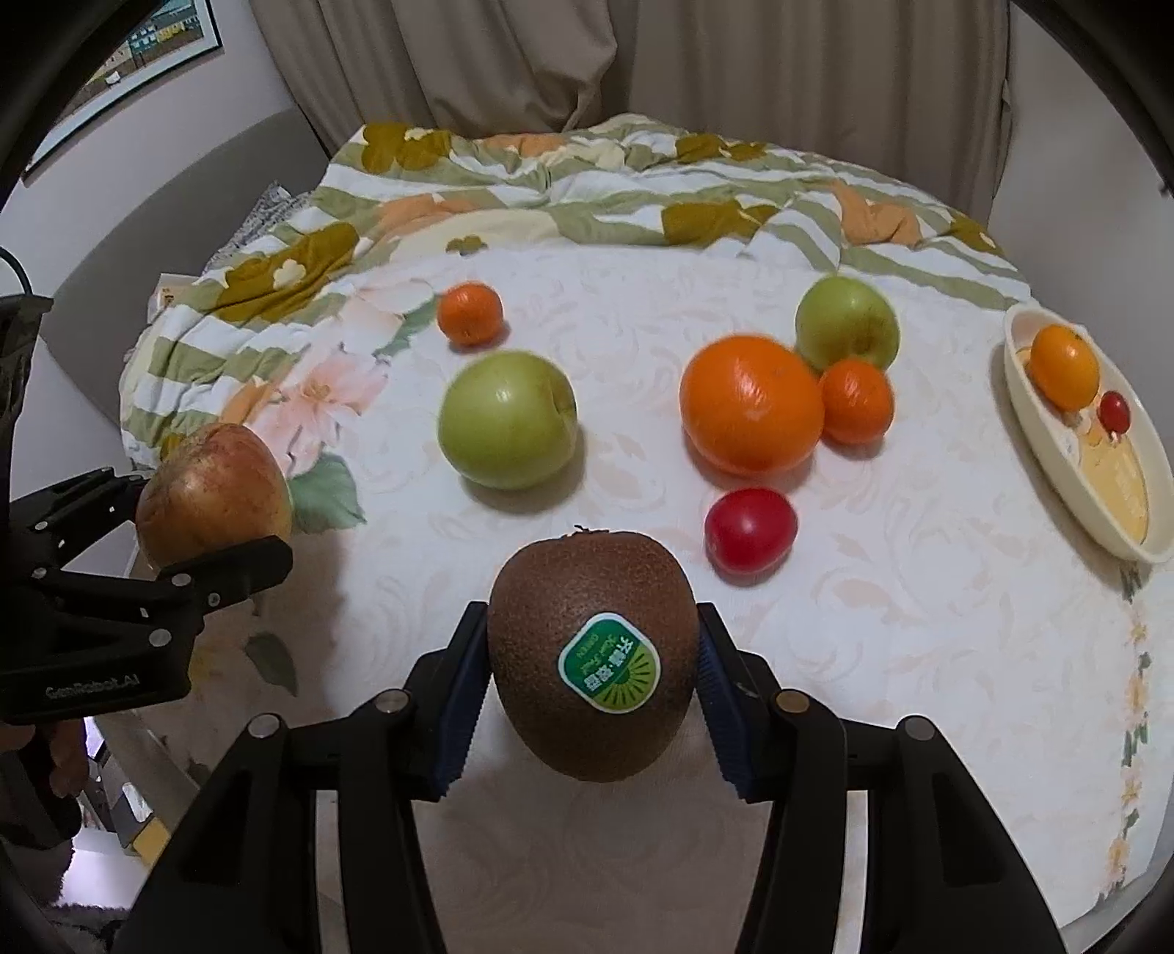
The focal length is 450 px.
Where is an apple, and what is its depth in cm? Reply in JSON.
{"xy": [507, 428], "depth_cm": 15.0}
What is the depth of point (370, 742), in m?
0.061
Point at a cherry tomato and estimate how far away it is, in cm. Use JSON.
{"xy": [752, 528], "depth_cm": 14.2}
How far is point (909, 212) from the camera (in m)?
0.561
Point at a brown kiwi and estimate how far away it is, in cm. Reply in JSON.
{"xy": [552, 588], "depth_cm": 9.4}
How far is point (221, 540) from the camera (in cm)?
11.3
